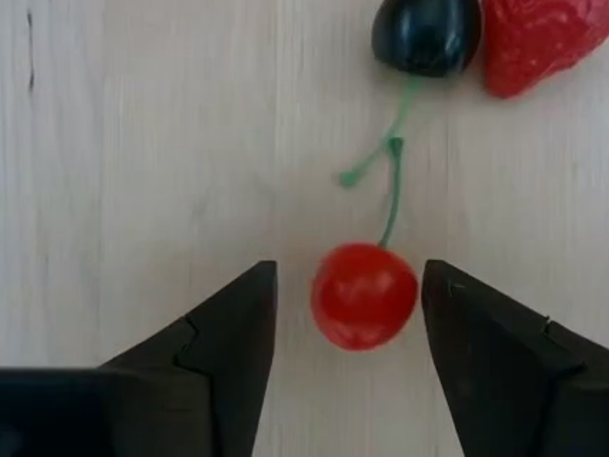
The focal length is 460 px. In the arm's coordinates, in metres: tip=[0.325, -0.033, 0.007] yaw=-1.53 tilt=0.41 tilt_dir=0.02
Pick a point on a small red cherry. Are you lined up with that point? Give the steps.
Small red cherry: at (365, 297)
Where the gripper would land: (353, 285)
Gap right in the image ≈ 0.002 m
Gap up in the image ≈ -0.002 m
Image right, in the arm's axes = (cos(yaw), sin(yaw)) = (cos(-1.53), sin(-1.53)) = (0.041, -0.999)
Image up, in the arm's axes = (-sin(yaw), cos(yaw)) = (0.999, 0.041)
Move = gap right × image right + gap up × image up = 0.002 × (0.041, -0.999) + (-0.002) × (0.999, 0.041) = (-0.002, -0.002) m
Goal = tip + move = (0.325, -0.033) + (-0.002, -0.002) = (0.323, -0.035) m
Length of the move = √((-0.002)² + (-0.002)²) = 0.003 m
Lined up (within 0.02 m)? 0.003 < 0.02, so yes
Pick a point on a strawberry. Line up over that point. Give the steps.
Strawberry: at (548, 14)
Where the gripper would land: (353, 285)
Gap right in the image ≈ 0.042 m
Gap up in the image ≈ 0.060 m
Image right, in the arm's axes = (cos(yaw), sin(yaw)) = (cos(-1.53), sin(-1.53)) = (0.041, -0.999)
Image up, in the arm's axes = (-sin(yaw), cos(yaw)) = (0.999, 0.041)
Move = gap right × image right + gap up × image up = 0.042 × (0.041, -0.999) + 0.060 × (0.999, 0.041) = (0.062, -0.039) m
Goal = tip + move = (0.325, -0.033) + (0.062, -0.039) = (0.387, -0.072) m
Length of the move = √(0.062² + (-0.039)²) = 0.073 m
Lined up to begin with (within 0.02 m)? 0.073 ≥ 0.02, so no
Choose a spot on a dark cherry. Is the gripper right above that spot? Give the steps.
Dark cherry: at (424, 24)
Where the gripper would land: (353, 285)
Gap right in the image ≈ 0.016 m
Gap up in the image ≈ 0.060 m
Image right, in the arm's axes = (cos(yaw), sin(yaw)) = (cos(-1.53), sin(-1.53)) = (0.041, -0.999)
Image up, in the arm's axes = (-sin(yaw), cos(yaw)) = (0.999, 0.041)
Move = gap right × image right + gap up × image up = 0.016 × (0.041, -0.999) + 0.060 × (0.999, 0.041) = (0.061, -0.014) m
Goal = tip + move = (0.325, -0.033) + (0.061, -0.014) = (0.386, -0.047) m
Length of the move = √(0.061² + (-0.014)²) = 0.063 m
Lined up (within 0.02 m)? 0.063 ≥ 0.02, so no
